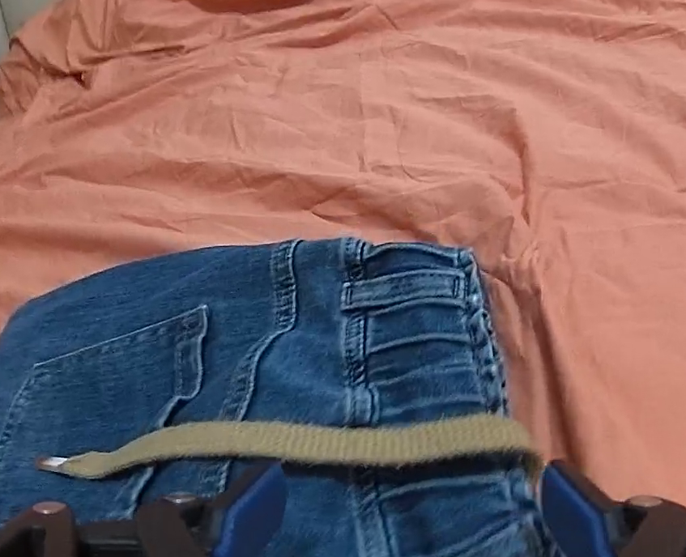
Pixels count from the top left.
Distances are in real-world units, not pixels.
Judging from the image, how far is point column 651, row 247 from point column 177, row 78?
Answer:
Approx. 63.0 centimetres.
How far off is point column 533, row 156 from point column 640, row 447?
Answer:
Approx. 23.2 centimetres.
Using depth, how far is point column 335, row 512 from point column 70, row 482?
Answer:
Approx. 15.0 centimetres.
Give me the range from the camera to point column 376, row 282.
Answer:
Approx. 27.9 centimetres.
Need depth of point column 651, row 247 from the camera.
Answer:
Approx. 31.0 centimetres.
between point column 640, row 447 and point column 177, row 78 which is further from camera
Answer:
Point column 177, row 78.
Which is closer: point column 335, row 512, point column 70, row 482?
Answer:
Point column 335, row 512.
